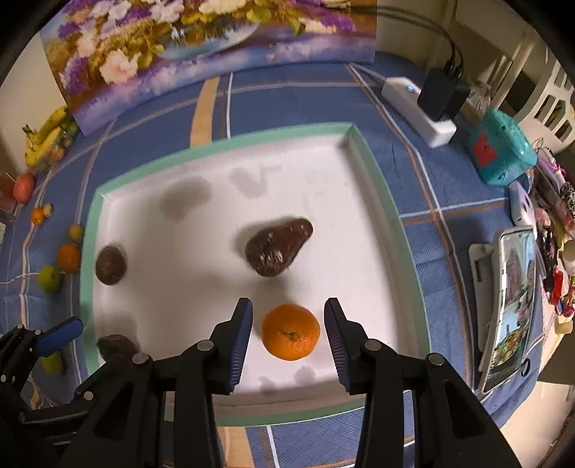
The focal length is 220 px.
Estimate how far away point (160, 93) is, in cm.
26.6
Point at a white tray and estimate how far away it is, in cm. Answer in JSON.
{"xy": [182, 215], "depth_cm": 19.1}
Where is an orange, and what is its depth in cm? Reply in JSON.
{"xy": [290, 329], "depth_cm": 12.9}
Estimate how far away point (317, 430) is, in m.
0.132
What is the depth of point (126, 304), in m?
0.167
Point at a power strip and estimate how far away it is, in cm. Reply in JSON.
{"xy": [400, 91], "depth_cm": 20.9}
